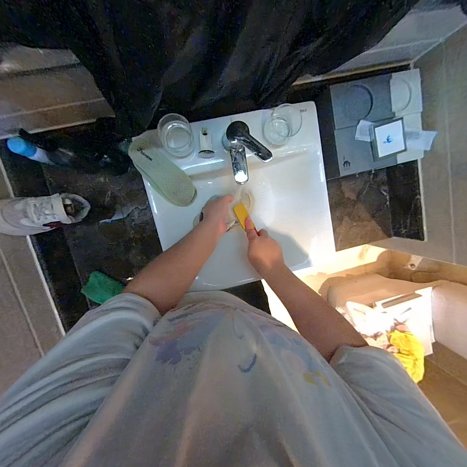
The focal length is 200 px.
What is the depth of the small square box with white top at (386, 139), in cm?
51.8
